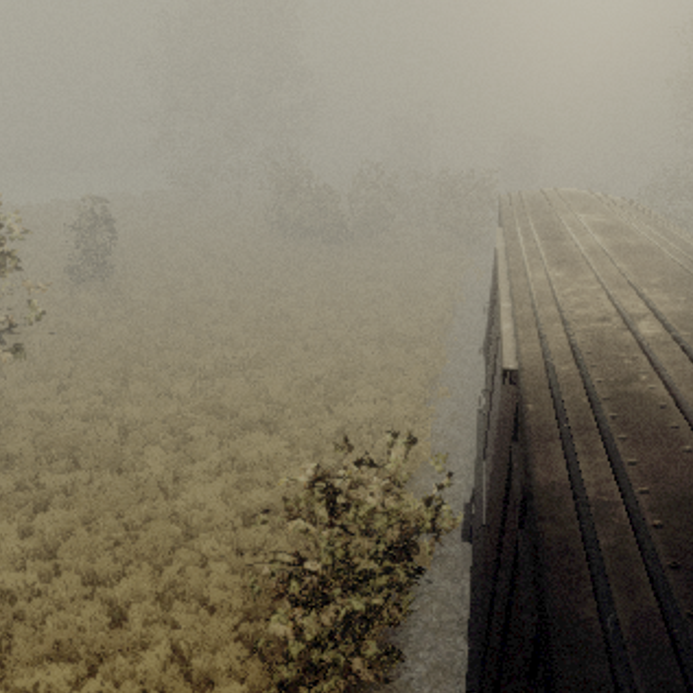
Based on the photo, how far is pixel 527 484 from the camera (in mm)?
3979

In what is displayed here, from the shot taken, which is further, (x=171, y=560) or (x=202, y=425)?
(x=202, y=425)

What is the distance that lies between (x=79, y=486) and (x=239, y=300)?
14464mm

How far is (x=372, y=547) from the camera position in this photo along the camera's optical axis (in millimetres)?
7930

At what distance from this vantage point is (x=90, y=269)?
28362 mm

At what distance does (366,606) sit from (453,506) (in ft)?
16.8

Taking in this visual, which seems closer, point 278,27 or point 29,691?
point 29,691

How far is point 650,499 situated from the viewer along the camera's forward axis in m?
3.45

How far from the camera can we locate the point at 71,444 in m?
15.2

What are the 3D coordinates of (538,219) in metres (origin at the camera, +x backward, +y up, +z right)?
(-12.95, 2.26, 3.54)

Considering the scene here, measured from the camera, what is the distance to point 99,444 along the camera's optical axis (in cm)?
1536

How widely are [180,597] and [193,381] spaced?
916cm

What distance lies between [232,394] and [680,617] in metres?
16.2

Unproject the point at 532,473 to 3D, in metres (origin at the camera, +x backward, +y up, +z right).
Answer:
(-3.91, -0.74, 1.07)

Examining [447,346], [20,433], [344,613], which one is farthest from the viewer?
[447,346]

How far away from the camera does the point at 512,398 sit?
623cm

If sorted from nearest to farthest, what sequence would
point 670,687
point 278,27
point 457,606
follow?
point 670,687
point 457,606
point 278,27

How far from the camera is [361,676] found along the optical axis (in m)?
8.33

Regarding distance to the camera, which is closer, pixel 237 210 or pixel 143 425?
pixel 143 425
